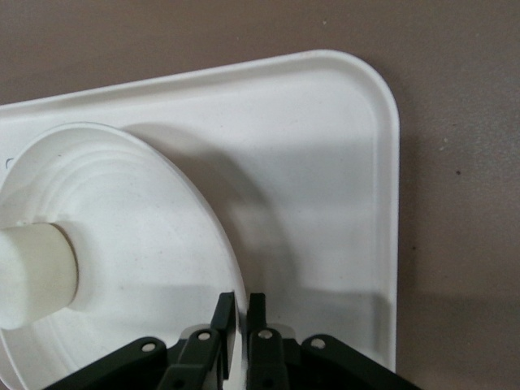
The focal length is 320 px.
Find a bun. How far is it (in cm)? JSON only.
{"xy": [32, 276], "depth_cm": 18.9}
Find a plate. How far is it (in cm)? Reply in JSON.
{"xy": [146, 244], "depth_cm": 19.0}
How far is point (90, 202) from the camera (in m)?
0.202
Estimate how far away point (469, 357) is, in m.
0.132
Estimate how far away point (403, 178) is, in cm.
13.5
